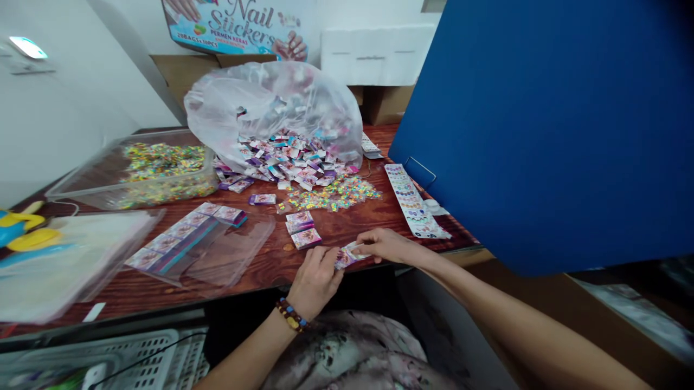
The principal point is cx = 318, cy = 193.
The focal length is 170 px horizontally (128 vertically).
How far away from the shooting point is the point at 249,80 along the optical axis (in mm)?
620

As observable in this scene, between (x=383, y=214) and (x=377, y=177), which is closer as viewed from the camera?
(x=383, y=214)

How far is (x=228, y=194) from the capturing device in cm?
55.1

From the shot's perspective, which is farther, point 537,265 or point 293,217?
point 537,265

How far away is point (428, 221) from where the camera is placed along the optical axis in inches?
16.54

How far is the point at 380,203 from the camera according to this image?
513mm

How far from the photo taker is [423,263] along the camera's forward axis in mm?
233

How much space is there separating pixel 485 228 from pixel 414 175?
28.5cm

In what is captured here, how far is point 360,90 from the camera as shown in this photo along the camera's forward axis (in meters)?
0.912

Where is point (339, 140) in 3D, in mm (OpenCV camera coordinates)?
(74, -249, 605)

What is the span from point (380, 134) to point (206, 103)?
0.834 meters

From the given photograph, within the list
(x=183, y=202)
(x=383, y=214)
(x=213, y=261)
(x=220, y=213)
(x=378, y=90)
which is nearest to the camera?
(x=213, y=261)

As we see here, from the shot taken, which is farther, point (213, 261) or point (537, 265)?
point (537, 265)

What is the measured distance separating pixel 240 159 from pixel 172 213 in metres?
0.292

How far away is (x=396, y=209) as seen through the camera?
0.494 metres

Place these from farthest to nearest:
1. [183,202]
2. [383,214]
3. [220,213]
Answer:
1. [183,202]
2. [383,214]
3. [220,213]

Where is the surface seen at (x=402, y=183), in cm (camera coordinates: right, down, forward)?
(26.7, -4.5, 54.1)

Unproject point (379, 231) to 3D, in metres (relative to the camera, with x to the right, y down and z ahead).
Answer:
(0.104, 0.085, 0.291)

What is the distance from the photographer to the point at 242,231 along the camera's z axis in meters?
0.450

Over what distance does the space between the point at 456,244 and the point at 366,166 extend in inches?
16.85

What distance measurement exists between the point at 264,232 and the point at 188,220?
183 mm

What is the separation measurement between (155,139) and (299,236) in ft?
2.710

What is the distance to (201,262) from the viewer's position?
1.263ft
